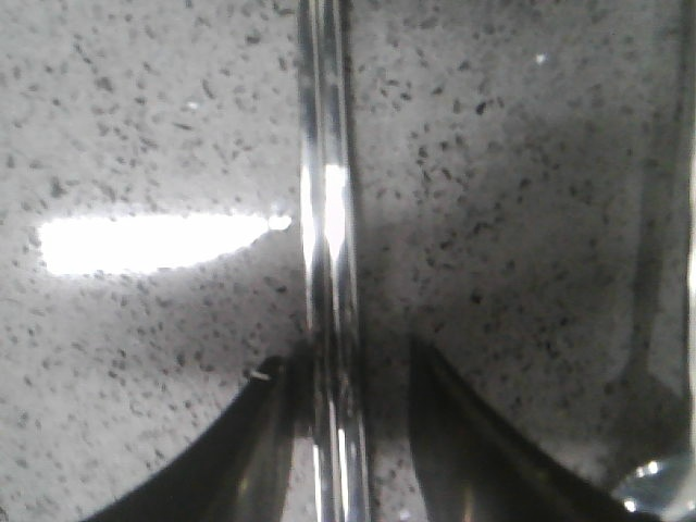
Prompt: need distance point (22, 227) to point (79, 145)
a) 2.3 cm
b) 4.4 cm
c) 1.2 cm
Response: a

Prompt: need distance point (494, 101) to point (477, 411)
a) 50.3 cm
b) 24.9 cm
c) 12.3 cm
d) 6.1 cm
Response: d

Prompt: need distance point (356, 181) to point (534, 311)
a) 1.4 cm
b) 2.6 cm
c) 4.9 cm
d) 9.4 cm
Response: c

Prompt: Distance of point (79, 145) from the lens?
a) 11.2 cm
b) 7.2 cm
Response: a

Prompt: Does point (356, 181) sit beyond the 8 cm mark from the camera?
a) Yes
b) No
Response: a

